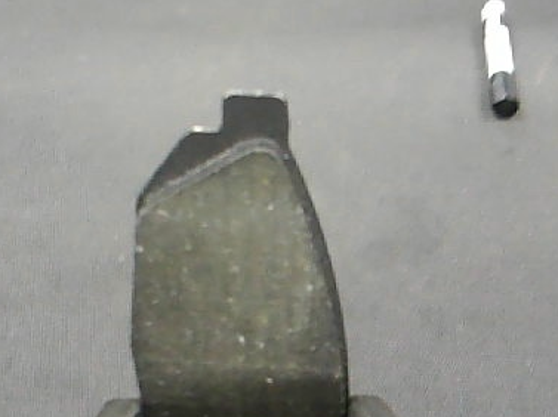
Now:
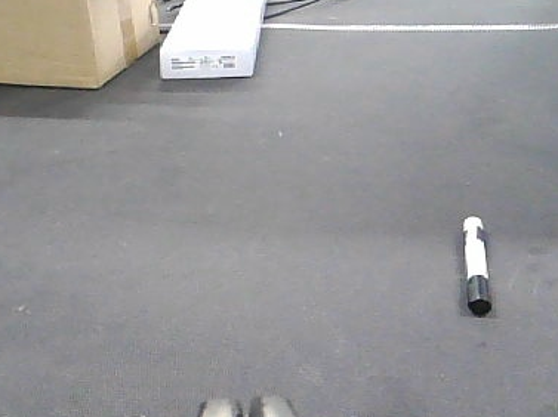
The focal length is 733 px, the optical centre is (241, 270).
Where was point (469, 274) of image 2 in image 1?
[491, 71]
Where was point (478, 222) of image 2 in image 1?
[501, 7]
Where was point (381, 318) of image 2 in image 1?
[390, 128]
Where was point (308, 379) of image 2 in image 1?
hidden
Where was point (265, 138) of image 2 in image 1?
out of view
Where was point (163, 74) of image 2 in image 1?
out of view
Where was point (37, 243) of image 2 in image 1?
out of view
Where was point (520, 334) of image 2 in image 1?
[552, 137]
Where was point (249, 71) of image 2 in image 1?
out of view
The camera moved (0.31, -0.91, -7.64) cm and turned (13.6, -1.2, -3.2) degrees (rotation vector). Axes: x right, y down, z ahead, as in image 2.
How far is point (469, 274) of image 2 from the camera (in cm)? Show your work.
In image 1: (491, 71)
Lens distortion: small
Corrected for the turn = (491, 71) rotated by (-13.6, 1.2, 3.2) degrees = (506, 263)
Shift in x = 506 - 469 = 37 px
Pixels from centre = 506 - 241 = 265 px
Depth = (focal length * move right - pixels from centre * move ahead) / shift = (733 * 0.31 - 265 * (-7.64)) / 37 = (227.23 - (-2024.6)) / 37 = 2251.83 / 37 = 60.9 cm
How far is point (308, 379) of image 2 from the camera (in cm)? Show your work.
In image 1: hidden, so can't triangulate
Depth ~ 52.8 cm
